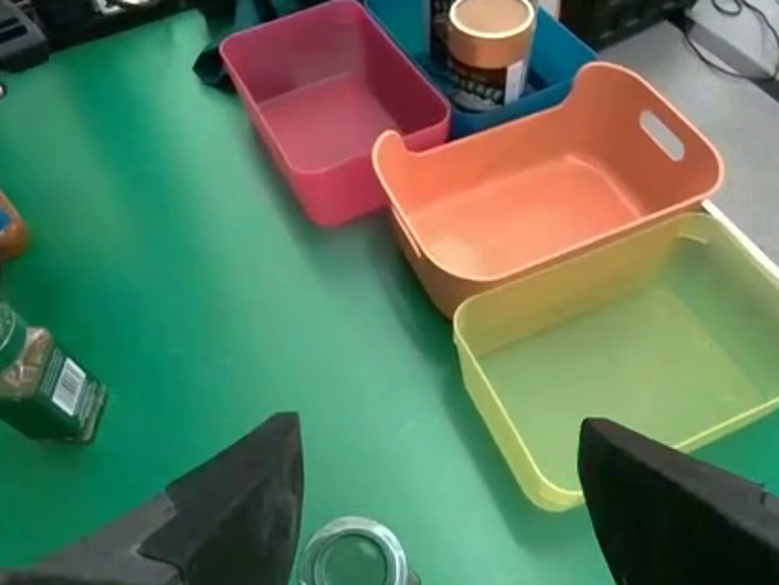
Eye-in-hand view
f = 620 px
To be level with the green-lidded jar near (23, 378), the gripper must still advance 208 mm.
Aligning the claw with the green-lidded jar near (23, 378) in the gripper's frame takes 209 mm left and 83 mm down.
